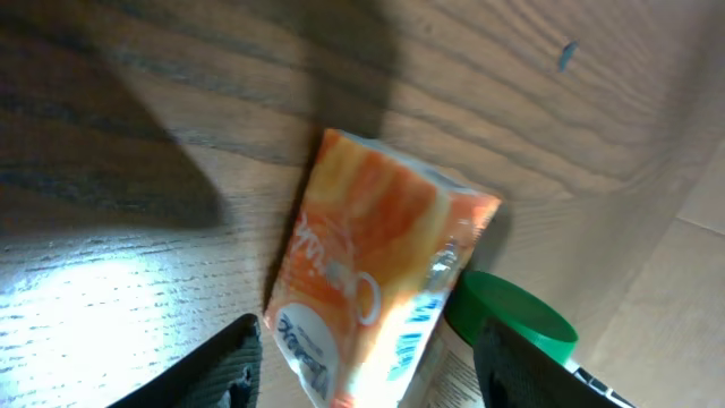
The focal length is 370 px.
Give the vector from the gripper fingertips to the packet in cm, in the camera frame with x right, y down, z forward. -> (0.7, -2.9, -0.7)
